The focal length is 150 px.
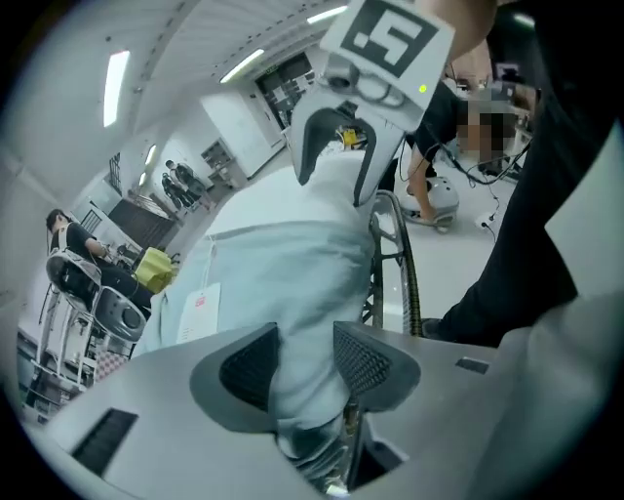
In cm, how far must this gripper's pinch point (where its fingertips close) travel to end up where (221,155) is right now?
429.7

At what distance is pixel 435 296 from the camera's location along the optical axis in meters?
0.663

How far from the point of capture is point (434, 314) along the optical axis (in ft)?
2.018

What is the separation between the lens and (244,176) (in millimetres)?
3381

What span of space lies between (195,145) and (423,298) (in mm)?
5149

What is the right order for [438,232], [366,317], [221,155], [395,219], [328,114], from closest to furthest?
[328,114]
[366,317]
[395,219]
[438,232]
[221,155]

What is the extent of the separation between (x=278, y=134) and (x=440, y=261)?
570.5 centimetres

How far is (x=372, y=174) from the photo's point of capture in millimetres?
121

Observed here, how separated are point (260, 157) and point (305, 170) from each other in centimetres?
453.7

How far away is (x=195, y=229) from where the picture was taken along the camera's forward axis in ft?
9.990

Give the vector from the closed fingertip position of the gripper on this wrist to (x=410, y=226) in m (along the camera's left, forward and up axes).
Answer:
(-0.766, 0.865, 0.237)

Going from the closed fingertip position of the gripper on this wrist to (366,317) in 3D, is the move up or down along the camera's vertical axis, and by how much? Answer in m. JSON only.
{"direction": "down", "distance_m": 0.051}

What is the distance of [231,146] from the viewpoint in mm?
2835

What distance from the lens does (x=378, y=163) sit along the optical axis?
114 mm

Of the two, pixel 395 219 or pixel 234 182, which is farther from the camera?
pixel 234 182

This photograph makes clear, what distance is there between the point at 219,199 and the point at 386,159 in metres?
4.432

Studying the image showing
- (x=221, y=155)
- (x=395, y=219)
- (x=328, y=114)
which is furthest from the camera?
(x=221, y=155)

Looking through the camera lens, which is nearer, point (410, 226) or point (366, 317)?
point (366, 317)

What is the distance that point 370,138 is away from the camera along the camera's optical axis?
11.0 centimetres

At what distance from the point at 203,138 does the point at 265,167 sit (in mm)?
1812

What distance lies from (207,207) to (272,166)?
2.021 m

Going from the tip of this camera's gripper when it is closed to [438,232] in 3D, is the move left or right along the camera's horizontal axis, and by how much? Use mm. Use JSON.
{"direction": "right", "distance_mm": 920}

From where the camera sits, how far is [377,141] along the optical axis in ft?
0.342

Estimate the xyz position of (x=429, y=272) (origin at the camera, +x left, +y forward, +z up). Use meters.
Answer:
(-0.743, 0.750, -0.140)

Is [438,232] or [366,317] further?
[438,232]

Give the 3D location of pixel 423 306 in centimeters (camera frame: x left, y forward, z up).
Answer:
(-64.4, 67.1, -31.4)

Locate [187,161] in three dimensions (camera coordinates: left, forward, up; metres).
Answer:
(3.514, 3.151, 2.577)
